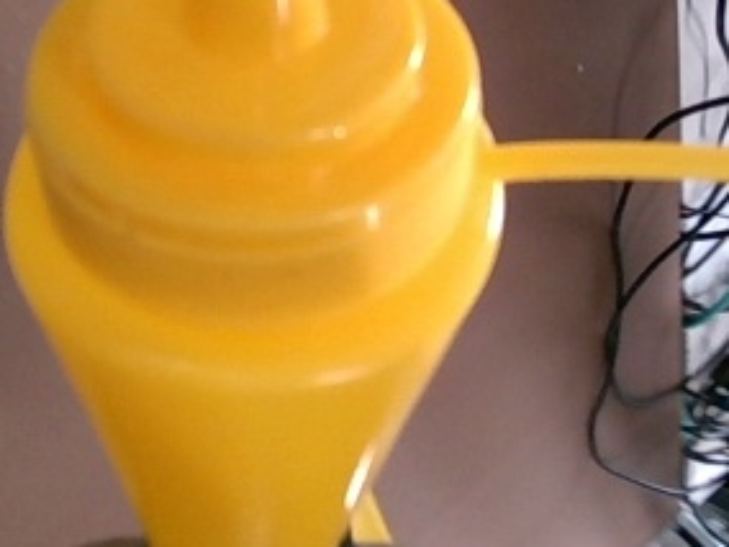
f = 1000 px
1. Work out how far the spot at (x=548, y=342) is from the yellow squeeze bottle @ (x=252, y=193).
57.6 cm
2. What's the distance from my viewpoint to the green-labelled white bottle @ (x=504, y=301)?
No green-labelled white bottle in this image
